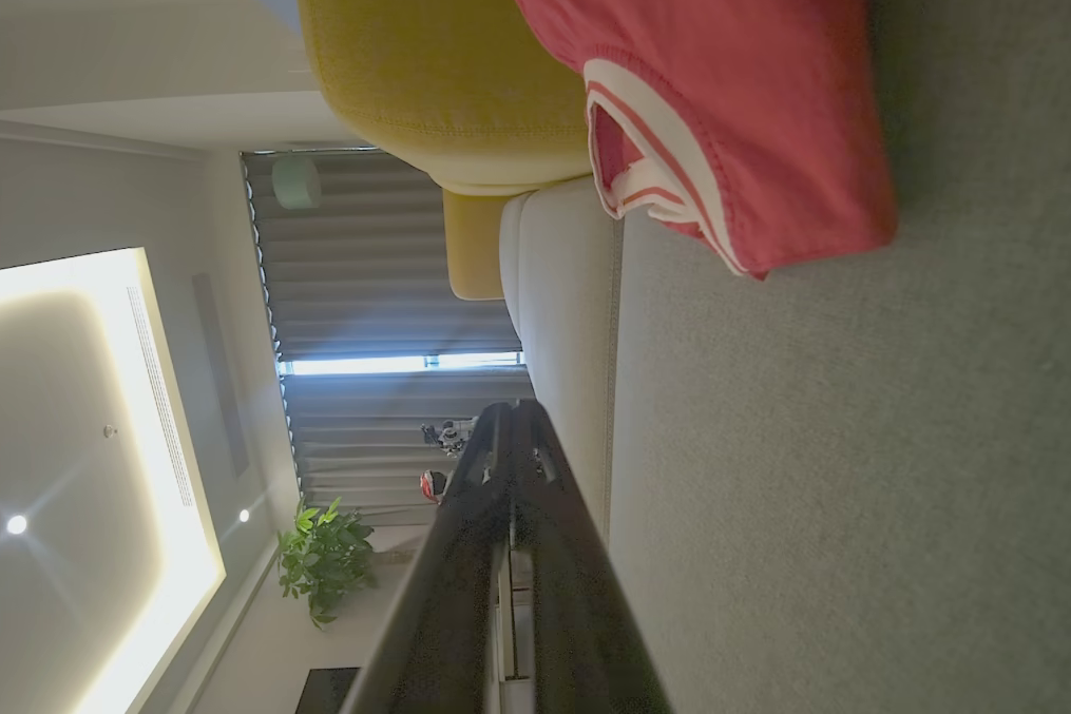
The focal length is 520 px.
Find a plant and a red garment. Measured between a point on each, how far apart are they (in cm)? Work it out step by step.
Plant: at (322, 548), depth ≈ 354.3 cm
Red garment: at (711, 42), depth ≈ 14.6 cm
Offset in the image plane ≈ 184.7 cm
Depth offset = 354.3 - 14.6 = 339.7 cm
Straight-line distance = √(offset in the image plane² + depth offset²) = √(184.7² + 339.7²) = 386.7 cm
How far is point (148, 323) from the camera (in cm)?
294.0
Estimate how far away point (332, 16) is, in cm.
49.3
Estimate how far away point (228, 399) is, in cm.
383.6
